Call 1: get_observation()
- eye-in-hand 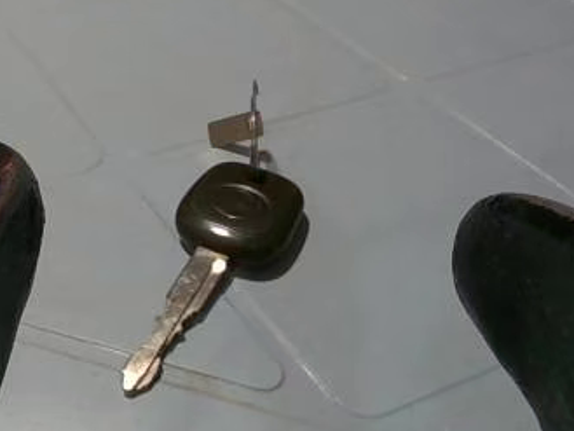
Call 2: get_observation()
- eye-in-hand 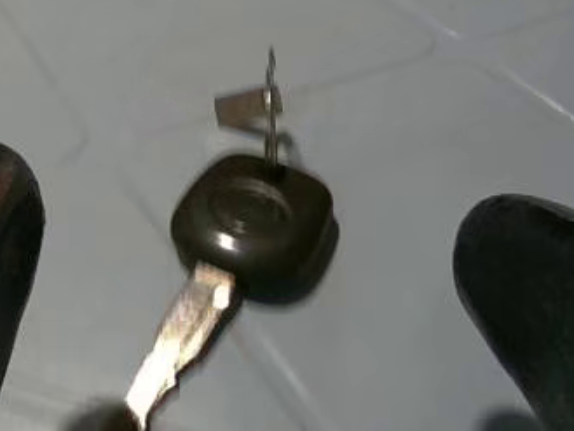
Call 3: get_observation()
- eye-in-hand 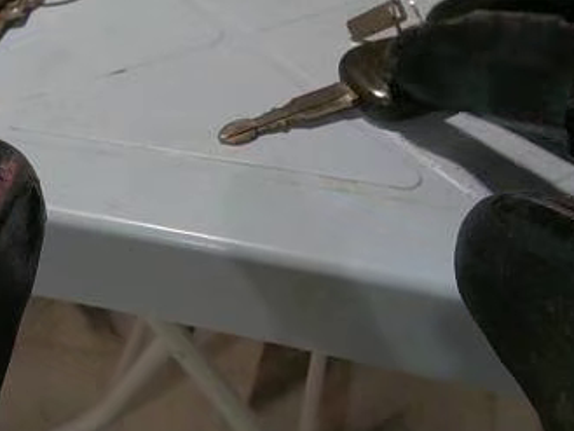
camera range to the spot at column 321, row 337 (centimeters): 21
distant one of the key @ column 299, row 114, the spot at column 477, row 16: key @ column 299, row 114
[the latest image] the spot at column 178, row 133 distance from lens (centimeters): 22
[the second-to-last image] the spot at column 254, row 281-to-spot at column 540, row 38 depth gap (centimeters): 7
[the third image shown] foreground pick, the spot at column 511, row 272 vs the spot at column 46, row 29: spot at column 511, row 272
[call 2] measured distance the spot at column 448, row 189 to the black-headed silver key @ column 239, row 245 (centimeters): 6
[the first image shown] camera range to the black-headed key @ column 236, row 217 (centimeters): 20
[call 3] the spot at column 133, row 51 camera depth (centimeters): 25
